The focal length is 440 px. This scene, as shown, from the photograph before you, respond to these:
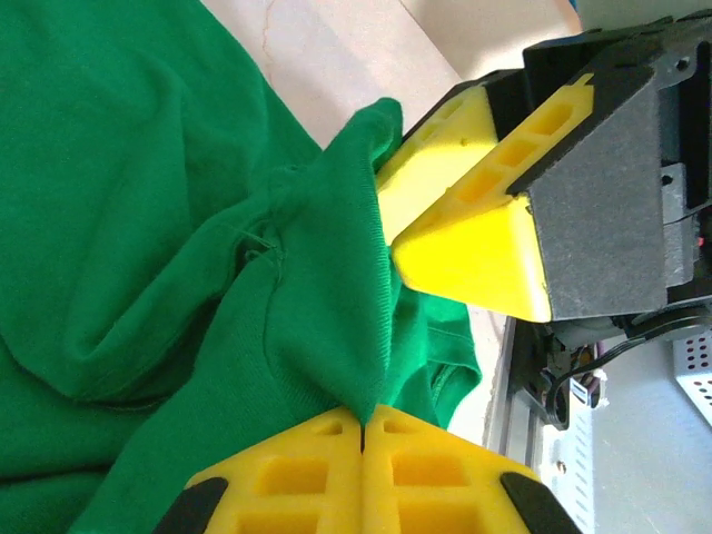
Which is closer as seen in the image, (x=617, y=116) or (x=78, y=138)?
(x=617, y=116)

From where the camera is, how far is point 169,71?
0.722 feet

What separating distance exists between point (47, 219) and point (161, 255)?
0.135 feet

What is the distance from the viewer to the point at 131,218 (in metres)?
0.164

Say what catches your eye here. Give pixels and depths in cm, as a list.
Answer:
- green cloth [334,300]: 10.1 cm

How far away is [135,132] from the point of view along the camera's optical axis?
19.3 cm

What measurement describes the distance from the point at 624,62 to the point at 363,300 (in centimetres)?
8.2

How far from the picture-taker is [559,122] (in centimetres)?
10.6

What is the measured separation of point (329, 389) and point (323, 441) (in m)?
0.016

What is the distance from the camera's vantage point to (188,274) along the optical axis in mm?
145

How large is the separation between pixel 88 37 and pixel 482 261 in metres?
0.215

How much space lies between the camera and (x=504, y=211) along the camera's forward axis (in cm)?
9.4

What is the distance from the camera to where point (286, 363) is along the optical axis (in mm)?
97

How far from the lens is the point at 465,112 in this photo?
148mm

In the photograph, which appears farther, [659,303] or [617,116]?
[659,303]

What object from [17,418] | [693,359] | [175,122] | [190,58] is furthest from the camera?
[693,359]

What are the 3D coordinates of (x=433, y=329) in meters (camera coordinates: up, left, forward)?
(-0.041, -0.049, 0.281)

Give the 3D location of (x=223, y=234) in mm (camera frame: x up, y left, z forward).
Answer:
(11, 46, 151)
